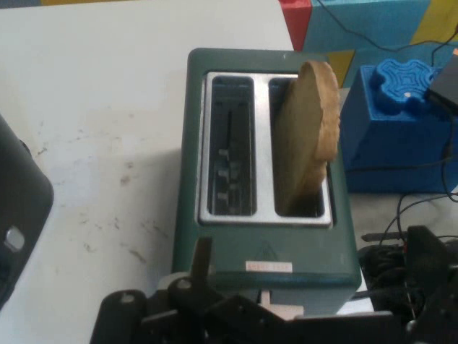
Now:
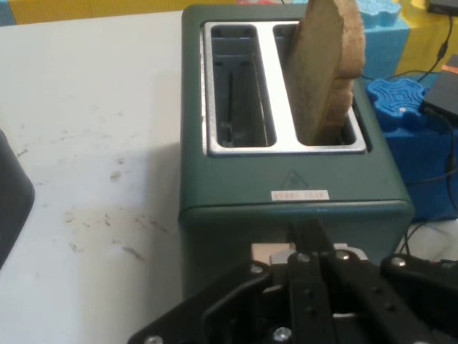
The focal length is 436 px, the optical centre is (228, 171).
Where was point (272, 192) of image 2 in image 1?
[247, 262]
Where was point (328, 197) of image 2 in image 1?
[291, 269]
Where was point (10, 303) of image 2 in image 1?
[35, 295]
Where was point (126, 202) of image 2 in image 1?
[134, 207]
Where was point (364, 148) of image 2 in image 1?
[329, 221]
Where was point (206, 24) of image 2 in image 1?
[209, 74]
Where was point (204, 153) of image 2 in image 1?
[195, 219]
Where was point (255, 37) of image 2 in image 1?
[251, 89]
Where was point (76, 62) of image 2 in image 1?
[90, 54]
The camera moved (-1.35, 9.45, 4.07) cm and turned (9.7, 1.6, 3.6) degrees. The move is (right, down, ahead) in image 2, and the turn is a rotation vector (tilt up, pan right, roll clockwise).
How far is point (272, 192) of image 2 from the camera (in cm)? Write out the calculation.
Same point in image 1: (247, 262)
Lens distortion: small
Without the rotation = (247, 262) rotated by (-9.7, -1.6, -3.6) degrees = (244, 341)
Parallax in y = 341 - 192 = 149 px
Pixels from centre = 341 - 171 = 170 px
Depth = (focal length × move down - pixels from centre × move ahead) / parallax = (436 × 9.45 - 170 × 4.07) / 149 = (4120.2 - 691.9) / 149 = 3428.3 / 149 = 23.0 cm
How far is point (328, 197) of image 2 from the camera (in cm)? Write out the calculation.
Same point in image 1: (291, 269)
Lens distortion: small
Without the rotation = (291, 269) rotated by (-9.7, -1.6, -3.6) degrees = (290, 346)
Parallax in y = 346 - 197 = 149 px
Pixels from centre = 346 - 171 = 175 px
Depth = (focal length × move down - pixels from centre × move ahead) / parallax = (436 × 9.45 - 175 × 4.07) / 149 = (4120.2 - 712.25) / 149 = 3407.95 / 149 = 22.9 cm
